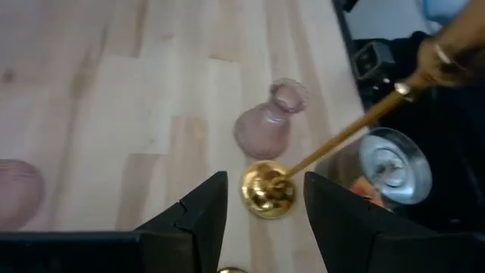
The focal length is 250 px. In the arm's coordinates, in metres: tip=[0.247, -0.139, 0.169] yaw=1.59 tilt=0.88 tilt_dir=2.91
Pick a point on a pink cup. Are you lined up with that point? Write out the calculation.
Pink cup: pixel (264, 125)
Spot straight below the gripper: (206, 231)
Gap right in the picture ≈ 0.049 m
Gap up in the picture ≈ 0.106 m
Picture right, in the arm's axes = (cos(yaw), sin(yaw)) = (cos(1.59), sin(1.59)) = (-0.019, 1.000)
Picture up, in the arm's axes = (-sin(yaw), cos(yaw)) = (-1.000, -0.019)
Move = gap right * picture right + gap up * picture up = 0.049 * (-0.019, 1.000) + 0.106 * (-1.000, -0.019) = (-0.107, 0.047) m
New position = tip + move = (0.247, -0.139) + (-0.107, 0.047) = (0.140, -0.092) m
Length of the move = sqrt((-0.107)^2 + 0.047^2) = 0.117 m
Lined up (within 0.02 m)? 0.117 >= 0.02, so no
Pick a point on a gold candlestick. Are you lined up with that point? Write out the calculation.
Gold candlestick: pixel (269, 190)
Spot straight below the gripper: (206, 231)
Gap right in the picture ≈ 0.070 m
Gap up in the picture ≈ 0.048 m
Picture right, in the arm's axes = (cos(yaw), sin(yaw)) = (cos(1.59), sin(1.59)) = (-0.019, 1.000)
Picture up, in the arm's axes = (-sin(yaw), cos(yaw)) = (-1.000, -0.019)
Move = gap right * picture right + gap up * picture up = 0.070 * (-0.019, 1.000) + 0.048 * (-1.000, -0.019) = (-0.049, 0.069) m
New position = tip + move = (0.247, -0.139) + (-0.049, 0.069) = (0.198, -0.070) m
Length of the move = sqrt((-0.049)^2 + 0.069^2) = 0.085 m
Lined up (within 0.02 m)? 0.085 >= 0.02, so no
